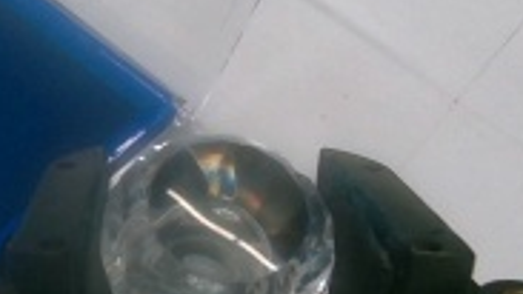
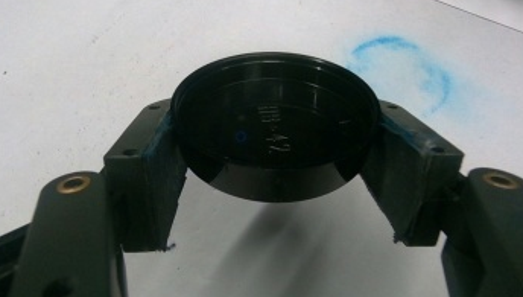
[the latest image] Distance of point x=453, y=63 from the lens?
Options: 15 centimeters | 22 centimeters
15 centimeters
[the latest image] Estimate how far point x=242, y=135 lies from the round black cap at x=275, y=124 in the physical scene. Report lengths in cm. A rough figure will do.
1 centimeter.
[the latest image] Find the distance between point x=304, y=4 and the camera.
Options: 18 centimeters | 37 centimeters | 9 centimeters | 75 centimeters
18 centimeters
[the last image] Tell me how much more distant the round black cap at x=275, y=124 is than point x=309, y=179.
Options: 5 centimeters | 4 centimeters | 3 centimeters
3 centimeters
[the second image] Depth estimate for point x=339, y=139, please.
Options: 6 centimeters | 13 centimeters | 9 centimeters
9 centimeters
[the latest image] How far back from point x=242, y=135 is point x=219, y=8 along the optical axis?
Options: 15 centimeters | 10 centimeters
10 centimeters
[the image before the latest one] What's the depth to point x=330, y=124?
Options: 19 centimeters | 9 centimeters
19 centimeters
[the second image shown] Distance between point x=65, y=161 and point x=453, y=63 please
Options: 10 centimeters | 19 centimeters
19 centimeters
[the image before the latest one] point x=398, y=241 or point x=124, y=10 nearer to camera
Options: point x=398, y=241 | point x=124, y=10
point x=398, y=241
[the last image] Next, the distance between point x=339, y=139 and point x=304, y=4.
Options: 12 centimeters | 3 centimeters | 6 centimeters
12 centimeters
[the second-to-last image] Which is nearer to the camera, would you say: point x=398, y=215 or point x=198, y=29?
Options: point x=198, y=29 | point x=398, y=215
point x=398, y=215
